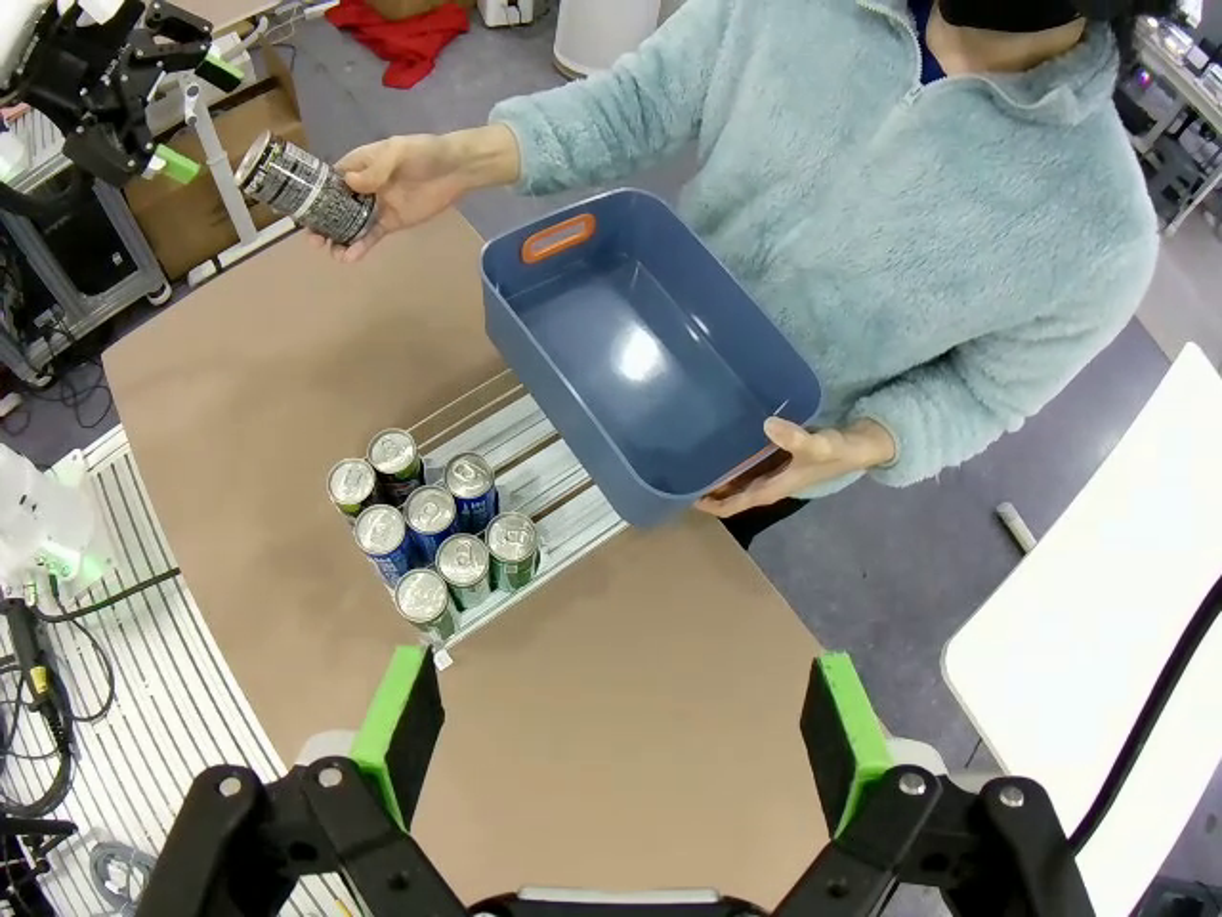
What's the minimum gripper opening that fits around the dark Pepsi can located at (430,505)? No need to be exact. Tell me briefly.
Best guess: 5 cm.
Depth estimate for the blue bin, please. No need to be exact. Tell me briefly.
Around 65 cm.
